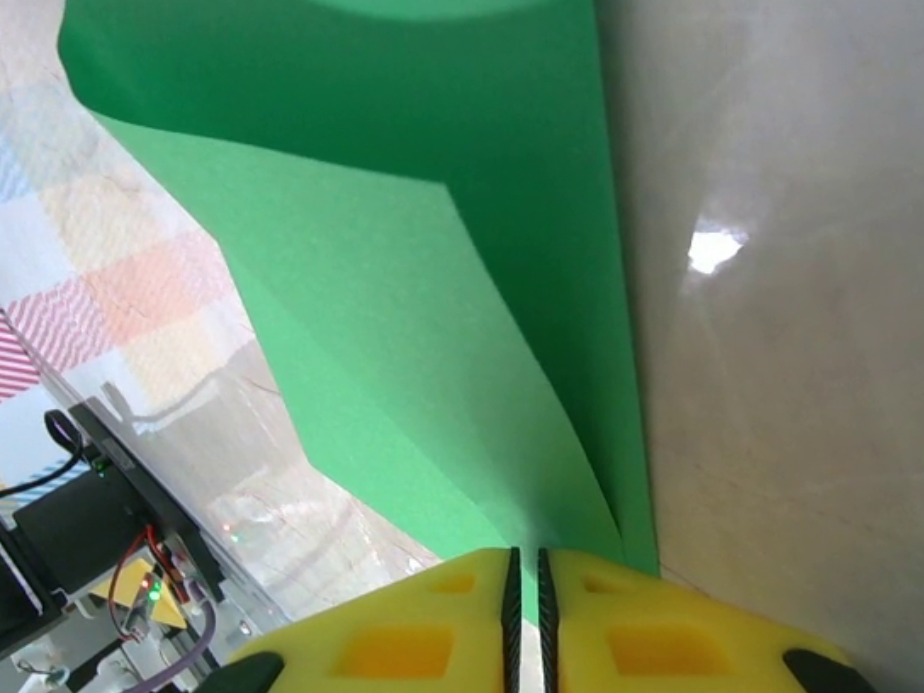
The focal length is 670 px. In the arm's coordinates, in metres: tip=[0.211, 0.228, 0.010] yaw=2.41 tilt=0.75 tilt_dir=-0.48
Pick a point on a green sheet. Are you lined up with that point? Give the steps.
Green sheet: pixel (364, 97)
Spot straight below the gripper: (543, 569)
Gap right in the picture ≈ -0.023 m
Gap up in the picture ≈ 0.063 m
Picture right, in the arm's axes = (cos(yaw), sin(yaw)) = (cos(2.41), sin(2.41)) = (-0.744, 0.668)
Picture up, in the arm's axes = (-sin(yaw), cos(yaw)) = (-0.668, -0.744)
Move = gap right * picture right + gap up * picture up = -0.023 * (-0.744, 0.668) + 0.063 * (-0.668, -0.744) = (-0.025, -0.062) m
Target = tip + move = (0.211, 0.228) + (-0.025, -0.062) = (0.186, 0.166) m
Distance to move = sqrt((-0.025)^2 + (-0.062)^2) = 0.067 m
Lined up (within 0.02 m)? 0.067 >= 0.02, so no
